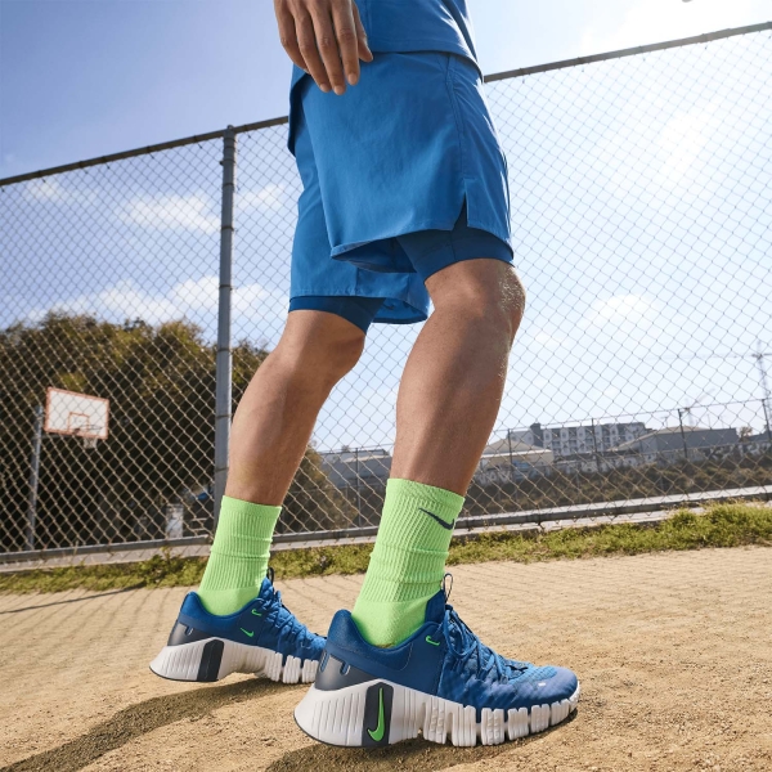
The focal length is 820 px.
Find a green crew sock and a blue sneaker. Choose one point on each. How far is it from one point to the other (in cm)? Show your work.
Green crew sock: pixel (405, 561), depth ~ 86.7 cm
Blue sneaker: pixel (429, 687), depth ~ 83.0 cm
Gap in the image plane ~ 12.2 cm
Depth gap = 86.7 - 83.0 = 3.7 cm
Straight-line distance = sqrt(gap in the image plane**2 + depth gap**2) = sqrt(12.2**2 + 3.7**2) = 12.7 cm
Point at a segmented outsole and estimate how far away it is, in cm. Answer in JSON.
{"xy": [421, 717], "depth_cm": 82.3}
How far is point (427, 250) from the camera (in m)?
0.959
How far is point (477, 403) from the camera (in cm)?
88.1
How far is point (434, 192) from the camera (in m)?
0.925
